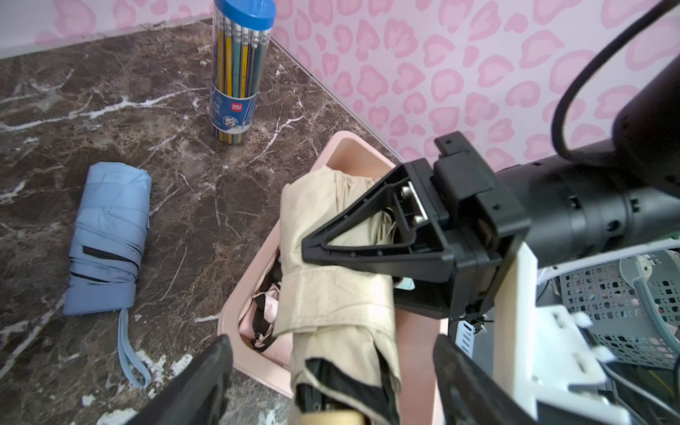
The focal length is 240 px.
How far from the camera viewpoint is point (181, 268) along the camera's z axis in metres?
0.31

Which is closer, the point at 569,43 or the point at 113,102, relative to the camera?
the point at 113,102

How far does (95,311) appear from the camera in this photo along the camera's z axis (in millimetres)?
243

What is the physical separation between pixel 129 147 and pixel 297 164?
25.5cm

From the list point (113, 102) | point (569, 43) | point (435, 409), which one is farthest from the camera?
point (569, 43)

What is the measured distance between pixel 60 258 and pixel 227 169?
21.7 cm

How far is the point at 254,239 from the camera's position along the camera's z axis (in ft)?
1.20

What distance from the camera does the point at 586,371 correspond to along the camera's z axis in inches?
3.78

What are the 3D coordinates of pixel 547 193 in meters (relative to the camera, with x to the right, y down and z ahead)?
(0.115, -0.009, 0.127)

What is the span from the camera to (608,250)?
0.13 m

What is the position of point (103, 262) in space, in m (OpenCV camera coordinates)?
(-0.239, 0.049, 0.248)

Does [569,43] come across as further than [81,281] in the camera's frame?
Yes

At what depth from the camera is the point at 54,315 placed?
0.24 meters

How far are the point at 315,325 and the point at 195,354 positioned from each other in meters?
0.25

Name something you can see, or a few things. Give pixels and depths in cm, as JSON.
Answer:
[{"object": "beige umbrella", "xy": [331, 294], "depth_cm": 12.1}]

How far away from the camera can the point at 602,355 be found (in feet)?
0.33

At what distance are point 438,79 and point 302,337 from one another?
64.0 cm

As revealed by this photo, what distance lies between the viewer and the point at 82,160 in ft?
1.01
